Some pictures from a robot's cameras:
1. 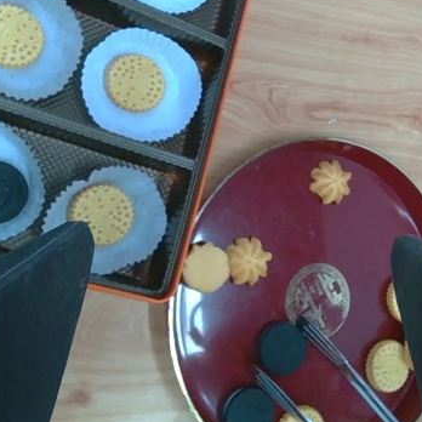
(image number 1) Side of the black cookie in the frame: right.
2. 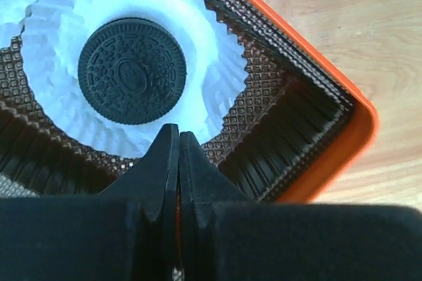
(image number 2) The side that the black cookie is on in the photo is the left.
